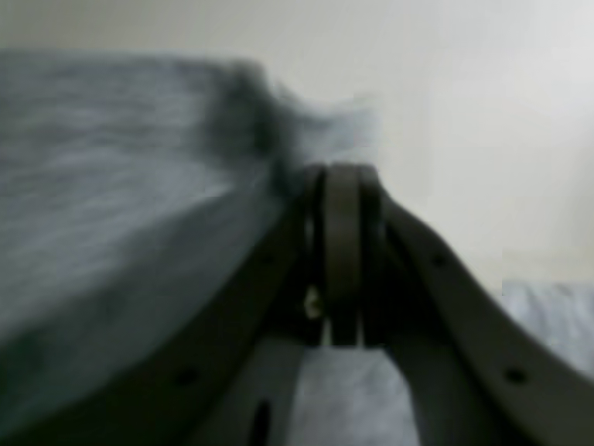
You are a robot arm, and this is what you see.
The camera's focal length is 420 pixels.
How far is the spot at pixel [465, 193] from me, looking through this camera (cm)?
About 13.5 cm.
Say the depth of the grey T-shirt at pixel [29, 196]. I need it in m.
It's about 0.123 m away.
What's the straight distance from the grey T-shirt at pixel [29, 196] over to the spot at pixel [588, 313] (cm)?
Around 18.0 cm.
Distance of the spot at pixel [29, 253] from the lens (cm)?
12.3 cm or so.
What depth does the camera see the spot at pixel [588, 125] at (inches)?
Its depth is about 5.1 in.
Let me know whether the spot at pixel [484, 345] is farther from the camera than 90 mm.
Nope
